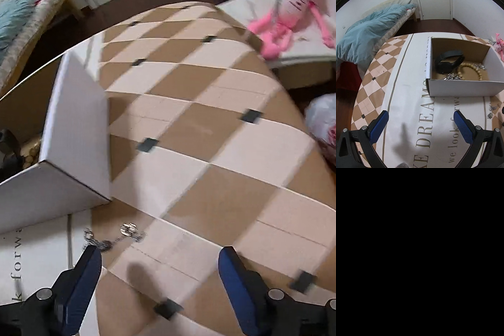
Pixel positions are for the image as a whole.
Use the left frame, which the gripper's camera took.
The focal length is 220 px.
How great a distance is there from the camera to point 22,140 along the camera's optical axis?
9.35 inches

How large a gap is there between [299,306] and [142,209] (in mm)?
117

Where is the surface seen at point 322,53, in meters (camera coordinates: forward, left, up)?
(0.474, -0.455, 0.354)

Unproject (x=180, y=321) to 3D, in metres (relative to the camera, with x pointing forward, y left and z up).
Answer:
(0.112, -0.008, -0.092)

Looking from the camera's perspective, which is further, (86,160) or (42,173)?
(86,160)

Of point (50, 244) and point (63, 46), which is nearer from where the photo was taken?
point (50, 244)

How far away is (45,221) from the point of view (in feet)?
0.580

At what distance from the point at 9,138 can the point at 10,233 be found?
0.102 meters

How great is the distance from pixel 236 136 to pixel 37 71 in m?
0.185

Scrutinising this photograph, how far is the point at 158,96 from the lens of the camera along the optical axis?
198 millimetres

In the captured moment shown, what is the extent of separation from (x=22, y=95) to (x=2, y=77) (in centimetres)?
63.4

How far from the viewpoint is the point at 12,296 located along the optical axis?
153 millimetres

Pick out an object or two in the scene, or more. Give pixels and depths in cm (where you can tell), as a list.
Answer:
- loose silver chain [101, 244]
- pink plush toy [287, 27]: 54.4 cm

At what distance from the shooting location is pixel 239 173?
14.4 cm

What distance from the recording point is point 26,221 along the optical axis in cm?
17.1

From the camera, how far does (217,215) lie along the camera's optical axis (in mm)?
136

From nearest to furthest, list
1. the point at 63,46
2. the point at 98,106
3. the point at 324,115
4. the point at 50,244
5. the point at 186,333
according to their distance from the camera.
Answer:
the point at 186,333, the point at 50,244, the point at 98,106, the point at 324,115, the point at 63,46

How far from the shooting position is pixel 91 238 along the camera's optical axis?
0.155 meters
